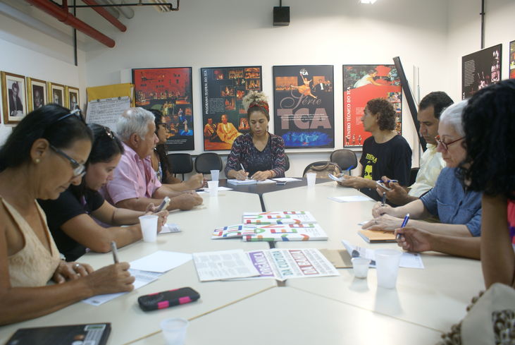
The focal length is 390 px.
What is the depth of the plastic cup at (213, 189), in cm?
236.3
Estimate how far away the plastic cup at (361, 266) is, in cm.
103.8
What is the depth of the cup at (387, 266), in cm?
97.4
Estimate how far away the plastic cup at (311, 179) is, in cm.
263.2
